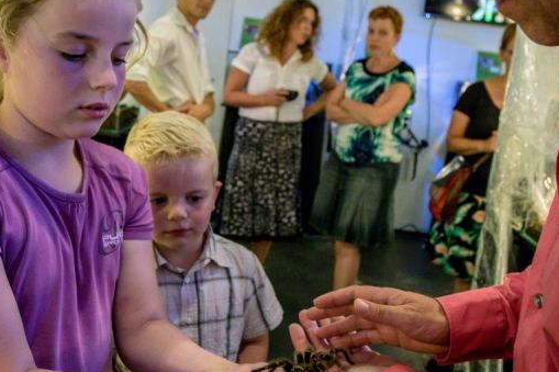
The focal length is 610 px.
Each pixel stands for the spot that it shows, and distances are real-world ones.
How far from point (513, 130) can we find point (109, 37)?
2133 mm

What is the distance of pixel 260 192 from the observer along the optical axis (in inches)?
166

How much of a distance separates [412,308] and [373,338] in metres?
0.11

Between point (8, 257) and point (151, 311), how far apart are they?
376mm

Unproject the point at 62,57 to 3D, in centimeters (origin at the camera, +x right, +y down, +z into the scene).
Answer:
(-35, -21, 99)

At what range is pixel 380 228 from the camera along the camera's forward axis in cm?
391

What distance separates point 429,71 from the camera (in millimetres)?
6830

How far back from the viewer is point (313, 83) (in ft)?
18.9

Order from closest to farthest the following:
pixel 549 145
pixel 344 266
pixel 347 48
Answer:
pixel 549 145 → pixel 344 266 → pixel 347 48

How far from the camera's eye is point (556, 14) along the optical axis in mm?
834

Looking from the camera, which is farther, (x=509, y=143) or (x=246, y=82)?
(x=246, y=82)

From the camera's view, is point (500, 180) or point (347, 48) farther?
point (347, 48)

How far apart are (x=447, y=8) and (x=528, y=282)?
6.14 meters

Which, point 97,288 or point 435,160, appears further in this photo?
point 435,160

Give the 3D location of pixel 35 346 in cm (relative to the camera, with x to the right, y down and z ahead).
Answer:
(-41, 27, 103)

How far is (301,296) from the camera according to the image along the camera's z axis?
4.54 metres

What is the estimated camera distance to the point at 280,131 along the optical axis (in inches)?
167

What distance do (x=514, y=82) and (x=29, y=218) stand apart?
232 cm

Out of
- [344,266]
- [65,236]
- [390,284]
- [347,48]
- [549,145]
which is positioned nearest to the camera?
[65,236]

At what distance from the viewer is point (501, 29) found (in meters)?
6.76

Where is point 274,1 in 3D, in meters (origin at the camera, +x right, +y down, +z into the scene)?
(-0.06, -2.00, 6.72)

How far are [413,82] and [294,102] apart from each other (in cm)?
87

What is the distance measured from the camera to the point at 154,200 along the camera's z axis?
5.38 feet
